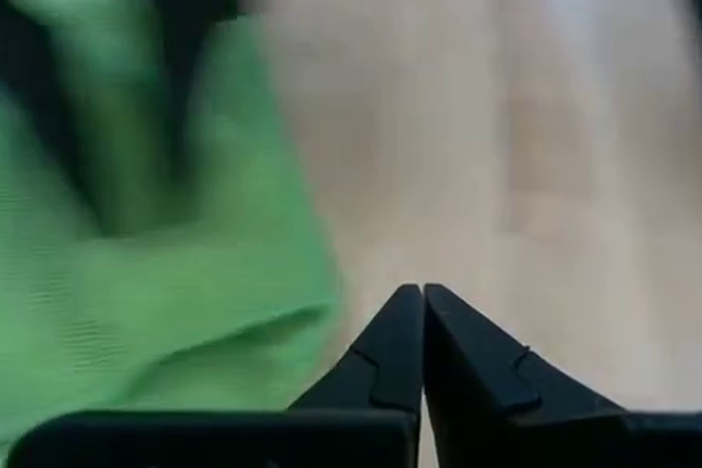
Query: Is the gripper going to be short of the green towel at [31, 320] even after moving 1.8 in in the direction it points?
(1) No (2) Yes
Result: (1)
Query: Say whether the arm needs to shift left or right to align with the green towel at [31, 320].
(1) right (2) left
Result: (2)
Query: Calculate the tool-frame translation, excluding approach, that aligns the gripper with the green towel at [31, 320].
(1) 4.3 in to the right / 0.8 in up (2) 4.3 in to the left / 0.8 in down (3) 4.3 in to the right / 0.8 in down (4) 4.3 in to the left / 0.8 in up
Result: (2)
